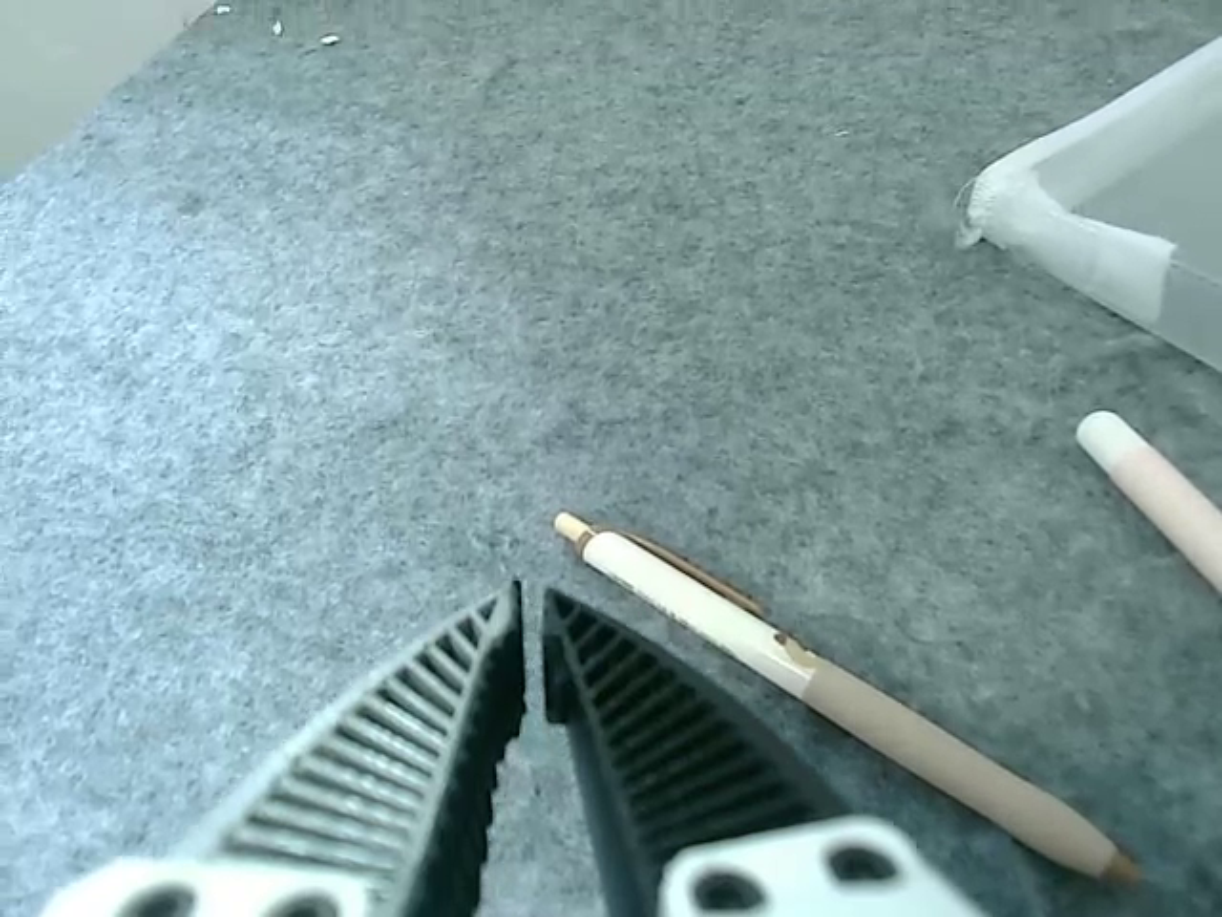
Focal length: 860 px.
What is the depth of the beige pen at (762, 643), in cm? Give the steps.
Physical size ≈ 13.2 cm
Edges: (561, 514), (1126, 877)
Size in pixels = √((1126 − 561)² + (877 − 514)²) = 672 px
Distance from the camera = focal length × physical size / size in pixels = 860 × 13.2 / 672 = 16.9 cm
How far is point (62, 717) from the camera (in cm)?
21.7
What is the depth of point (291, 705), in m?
0.207
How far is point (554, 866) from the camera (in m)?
0.178
